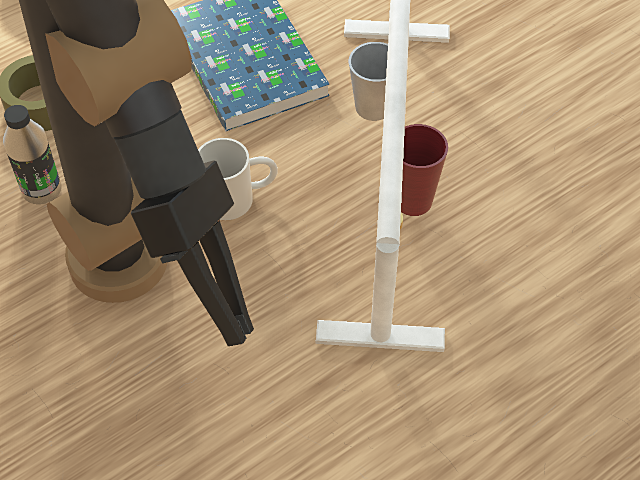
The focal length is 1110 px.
(1) How far is the cup at (x=365, y=89) from where the picture was taken? Roughly is fine.
Solution: around 1.4 m
(2) Between the book at (x=249, y=59) and point (x=413, y=177), which is nearer the lens?
Solution: point (x=413, y=177)
(3) As seen in the photo, which lies farther from the camera: point (x=488, y=426) or point (x=218, y=41)?
Solution: point (x=218, y=41)
